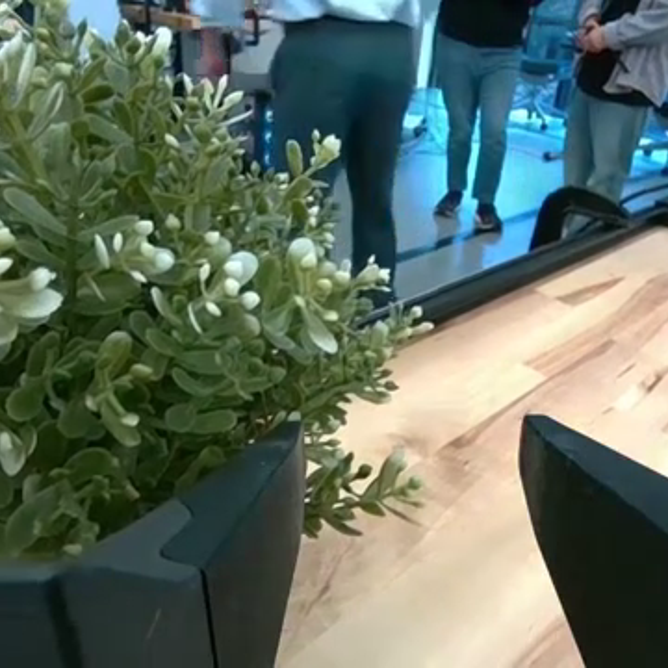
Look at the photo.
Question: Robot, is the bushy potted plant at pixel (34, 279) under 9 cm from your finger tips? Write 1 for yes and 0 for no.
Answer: 1

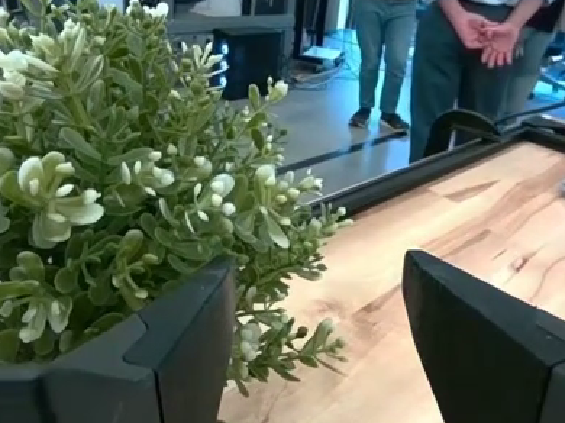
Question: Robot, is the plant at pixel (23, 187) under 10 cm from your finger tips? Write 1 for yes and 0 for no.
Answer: 1

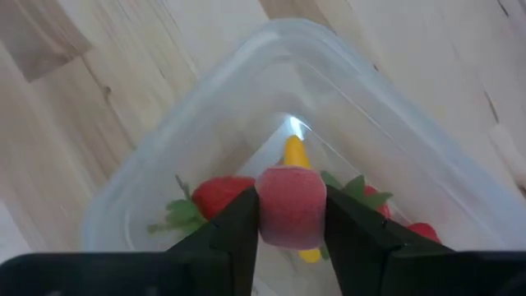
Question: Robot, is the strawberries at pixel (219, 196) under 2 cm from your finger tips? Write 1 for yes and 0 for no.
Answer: 0

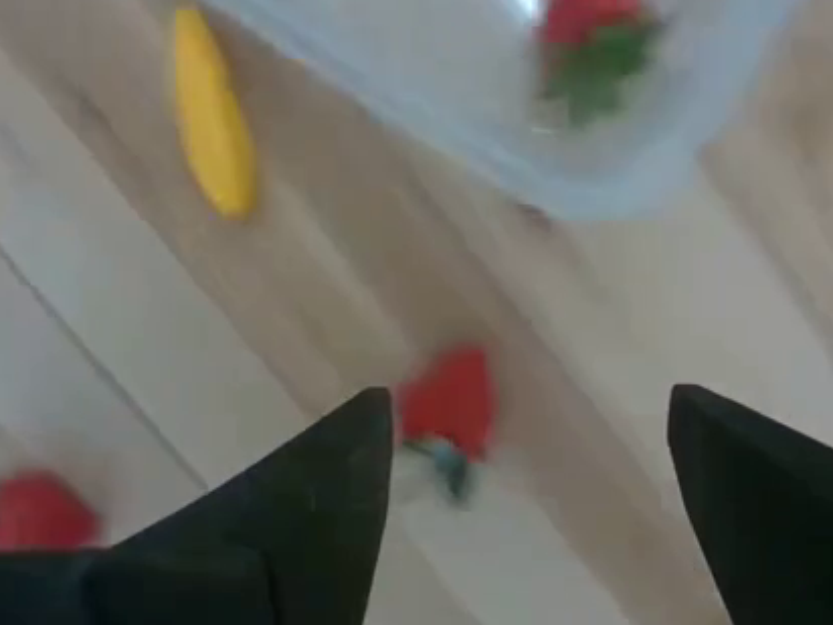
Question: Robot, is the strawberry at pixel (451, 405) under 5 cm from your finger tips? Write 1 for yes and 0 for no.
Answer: 0

